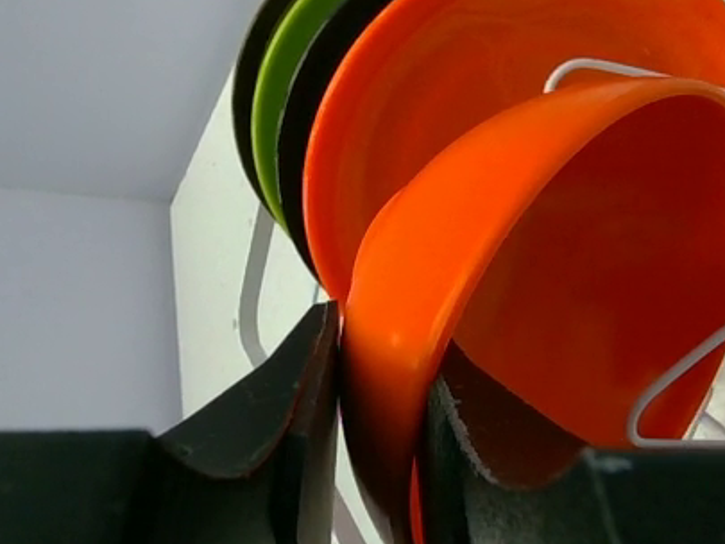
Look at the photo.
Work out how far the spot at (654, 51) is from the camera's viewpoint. 20.4 cm
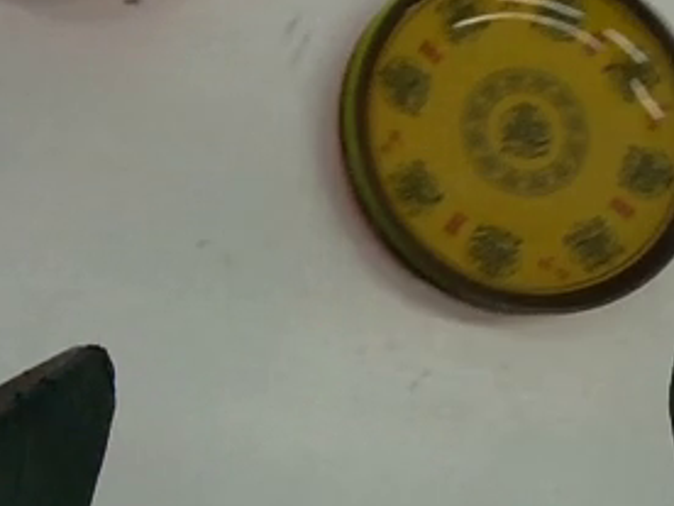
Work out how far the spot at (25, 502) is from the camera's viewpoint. 12.1 cm
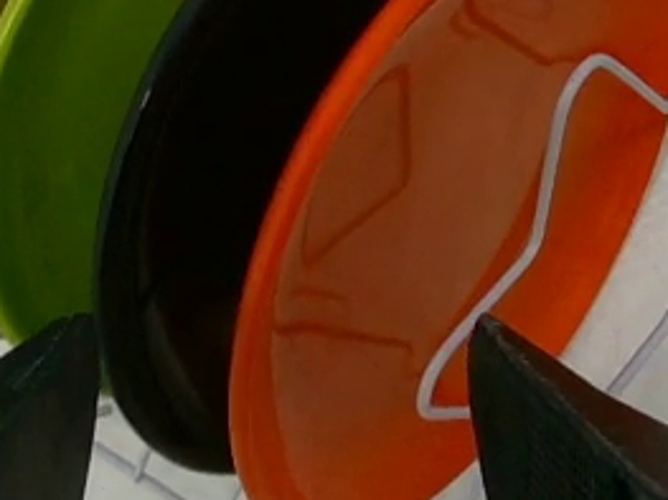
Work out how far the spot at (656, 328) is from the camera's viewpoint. 27.0 cm
